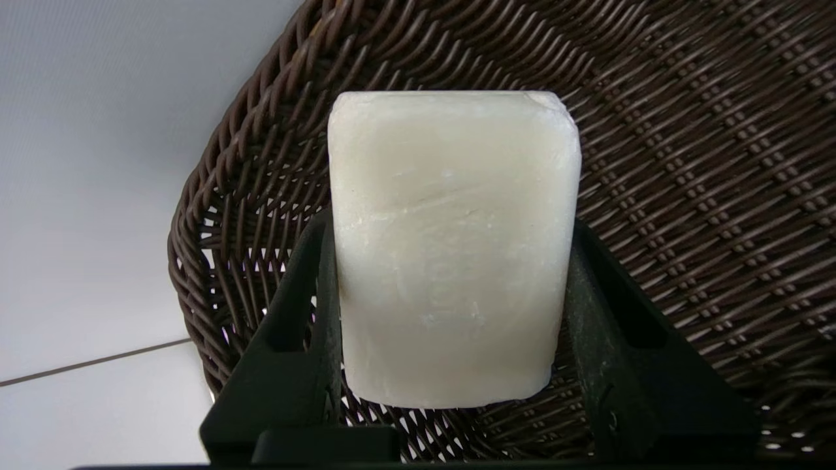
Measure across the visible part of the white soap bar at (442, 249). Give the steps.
Physical size ≈ 6.1 cm
Edges: (336, 250), (570, 248)
Size in the image = √((570 - 336)² + (250 - 248)²) = 234 px
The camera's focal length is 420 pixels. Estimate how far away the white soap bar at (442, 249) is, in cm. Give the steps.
Distance from the camera = focal length · physical size / size in the image = 420 · 6.1 / 234 = 10.9 cm
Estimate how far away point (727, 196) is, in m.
0.144
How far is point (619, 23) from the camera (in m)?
0.148
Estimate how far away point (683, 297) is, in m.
0.151
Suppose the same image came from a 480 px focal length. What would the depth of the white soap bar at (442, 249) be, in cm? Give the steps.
Distance from the camera = focal length · physical size / size in the image = 480 · 6.1 / 234 = 12.5 cm
